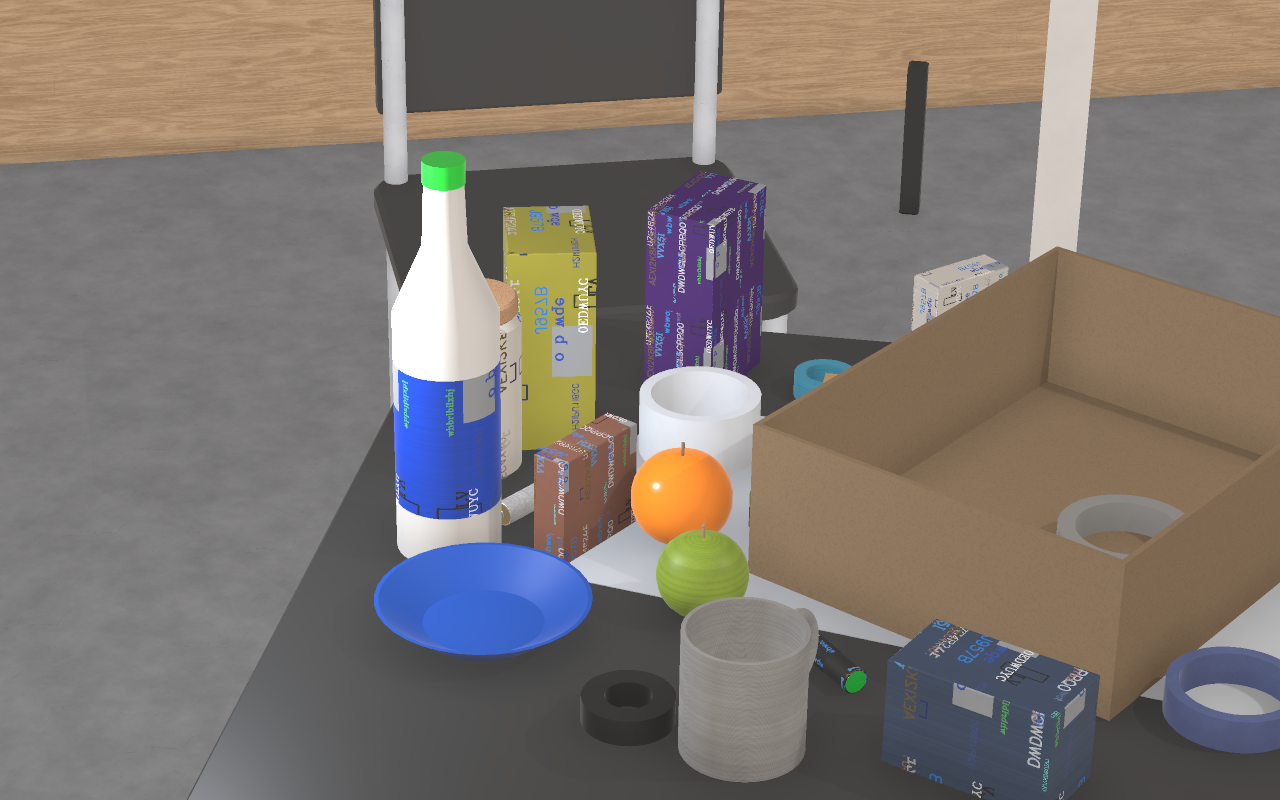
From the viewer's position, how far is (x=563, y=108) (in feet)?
16.384

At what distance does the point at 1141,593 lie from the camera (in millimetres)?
1978

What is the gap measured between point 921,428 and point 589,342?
0.261 meters

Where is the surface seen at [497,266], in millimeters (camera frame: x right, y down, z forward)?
(-162, -152, 3424)

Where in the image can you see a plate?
(483, 600)

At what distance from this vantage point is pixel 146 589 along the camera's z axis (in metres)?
3.673

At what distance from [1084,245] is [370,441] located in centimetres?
123.8

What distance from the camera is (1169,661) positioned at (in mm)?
2048

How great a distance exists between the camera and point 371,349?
14.007ft

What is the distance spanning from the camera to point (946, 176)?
15.946ft

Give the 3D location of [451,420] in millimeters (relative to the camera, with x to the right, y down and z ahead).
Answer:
(-132, 14, 2111)

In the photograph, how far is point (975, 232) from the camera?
466.4 cm

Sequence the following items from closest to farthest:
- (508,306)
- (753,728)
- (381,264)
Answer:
(753,728) < (508,306) < (381,264)

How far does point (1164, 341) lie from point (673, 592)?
50.3 cm

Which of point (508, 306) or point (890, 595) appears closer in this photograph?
point (890, 595)

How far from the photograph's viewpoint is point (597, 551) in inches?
86.15

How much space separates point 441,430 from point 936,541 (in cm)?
35.5

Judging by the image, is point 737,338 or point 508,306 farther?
point 737,338
